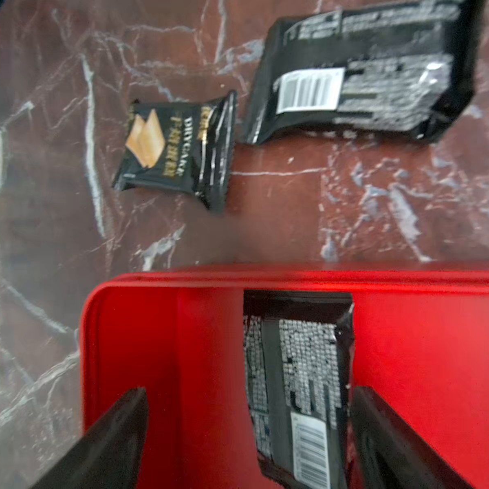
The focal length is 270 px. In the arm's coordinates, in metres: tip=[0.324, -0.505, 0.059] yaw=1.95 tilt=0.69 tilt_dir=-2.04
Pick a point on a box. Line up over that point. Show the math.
Box: at (450, 360)
Going straight down, the gripper lands at: (268, 378)
Error right in the image: about 0.062 m
Error up in the image: about 0.010 m
Image right, in the arm's axes = (cos(yaw), sin(yaw)) = (cos(1.95), sin(1.95)) = (-0.370, 0.929)
Image up, in the arm's axes = (-sin(yaw), cos(yaw)) = (-0.929, -0.370)
Move = error right * image right + error up * image up = 0.062 * (-0.370, 0.929) + 0.010 * (-0.929, -0.370) = (-0.032, 0.054) m
Goal = tip + move = (0.324, -0.505) + (-0.032, 0.054) = (0.292, -0.451) m
Length of the move = sqrt((-0.032)^2 + 0.054^2) = 0.063 m
Lined up before the move (within 0.02 m)? 0.063 >= 0.02, so no
